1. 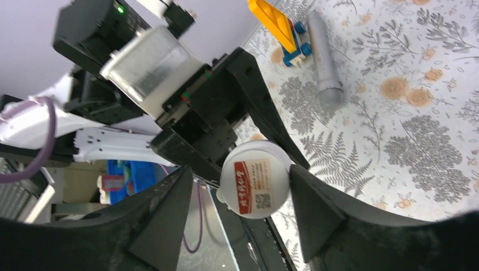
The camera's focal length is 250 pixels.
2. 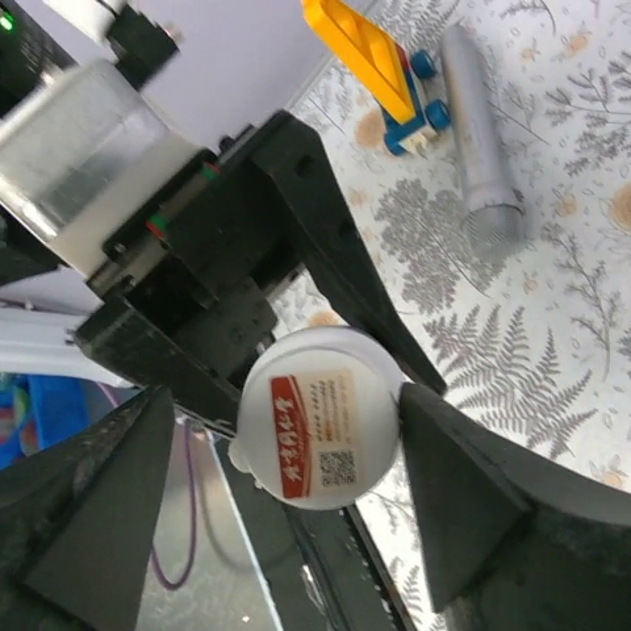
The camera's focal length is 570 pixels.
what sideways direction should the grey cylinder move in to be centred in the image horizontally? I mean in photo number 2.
left
